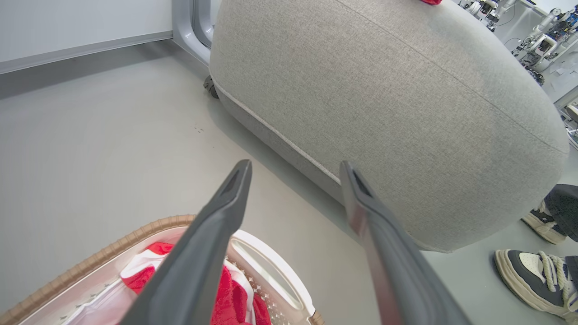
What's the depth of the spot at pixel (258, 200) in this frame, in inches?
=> 16.8 inches
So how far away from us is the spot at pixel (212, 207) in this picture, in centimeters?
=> 7.8 centimeters
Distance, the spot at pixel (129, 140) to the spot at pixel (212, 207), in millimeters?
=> 430 millimeters
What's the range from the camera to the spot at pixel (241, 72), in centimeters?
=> 36.4 centimeters
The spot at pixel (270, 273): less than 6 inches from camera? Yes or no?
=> No
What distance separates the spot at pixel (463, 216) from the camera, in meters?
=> 0.289 meters
